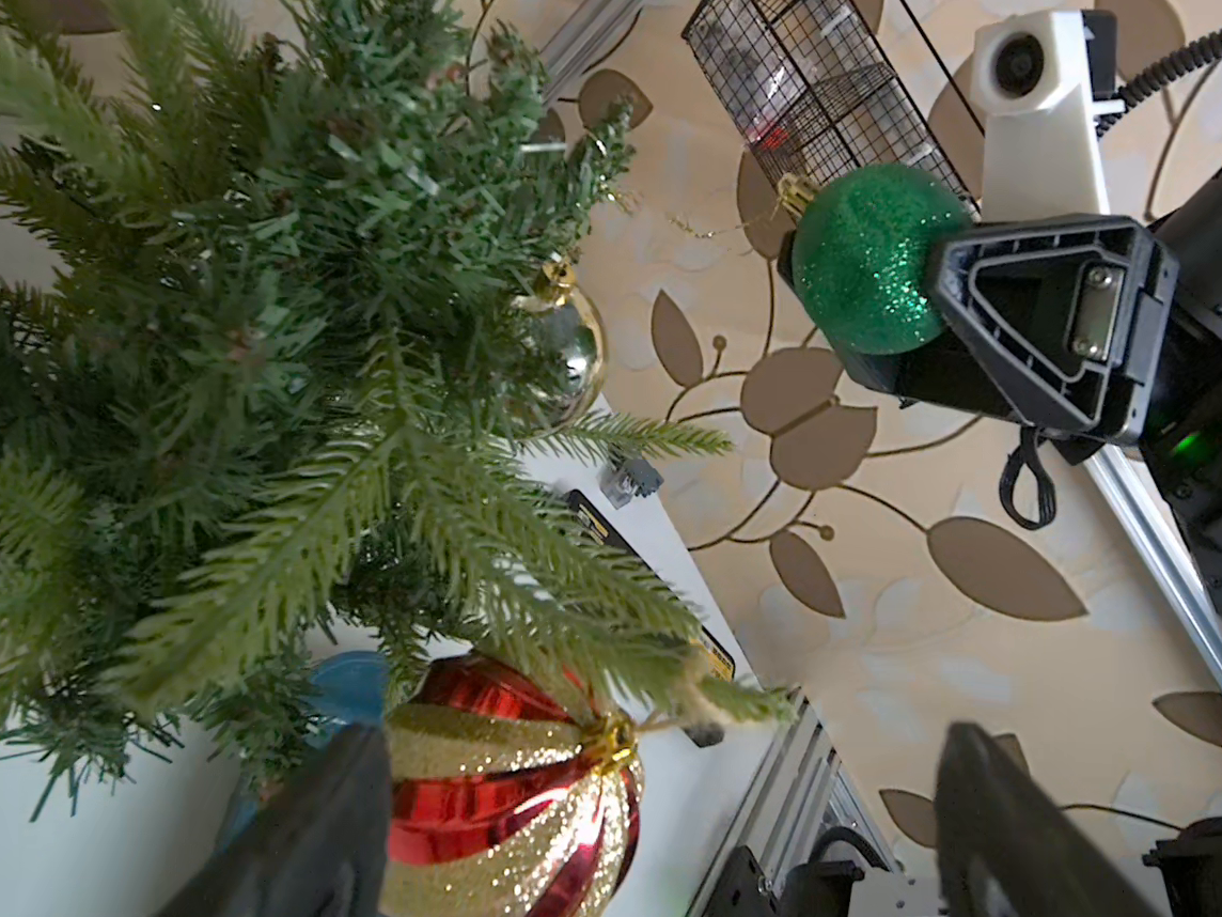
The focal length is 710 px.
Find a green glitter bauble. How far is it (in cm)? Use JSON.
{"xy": [871, 230], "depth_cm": 22.7}
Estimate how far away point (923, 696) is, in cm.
77.8
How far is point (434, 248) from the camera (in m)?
0.19
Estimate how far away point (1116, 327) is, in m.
0.24
